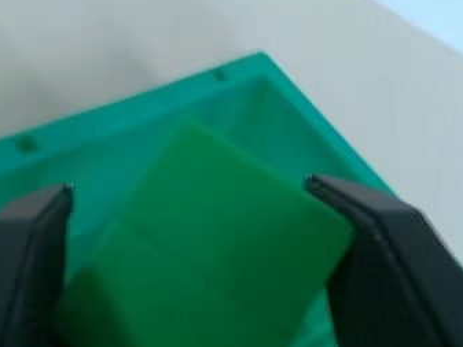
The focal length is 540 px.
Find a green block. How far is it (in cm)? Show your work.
Location: (202, 277)
Edge pixels: (114, 221), (292, 343)
Span in pixels = √((292 − 114)² + (343 − 221)²) = 216 px
Real span ≈ 3.3 cm
Distance = focal length × real span / span in pixels = 540 × 3.3 / 216 = 8.2 cm
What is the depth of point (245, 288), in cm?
8.2
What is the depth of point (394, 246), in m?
0.073
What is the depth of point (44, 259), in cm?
8.2
